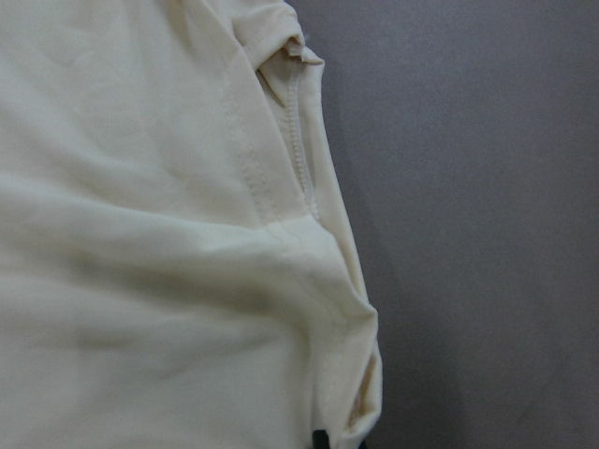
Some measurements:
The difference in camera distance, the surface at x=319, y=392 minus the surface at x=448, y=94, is -4.4cm.
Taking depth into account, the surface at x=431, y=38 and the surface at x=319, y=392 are 17.5cm apart.
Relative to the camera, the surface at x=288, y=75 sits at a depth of 20.5cm.
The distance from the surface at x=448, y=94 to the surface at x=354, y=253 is 9.4cm.
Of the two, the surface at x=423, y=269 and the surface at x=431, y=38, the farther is the surface at x=431, y=38.
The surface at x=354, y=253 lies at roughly 17.6cm from the camera.
